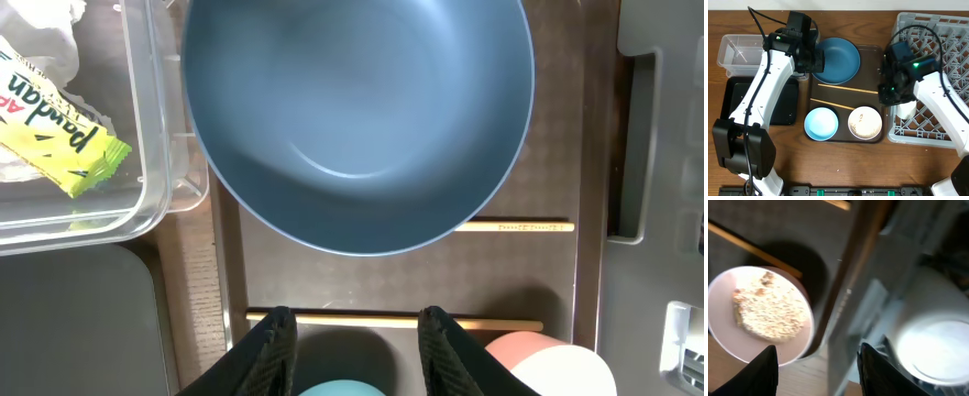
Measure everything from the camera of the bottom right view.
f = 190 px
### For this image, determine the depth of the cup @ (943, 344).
123 millimeters.

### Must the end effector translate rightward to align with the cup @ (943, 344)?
Yes.

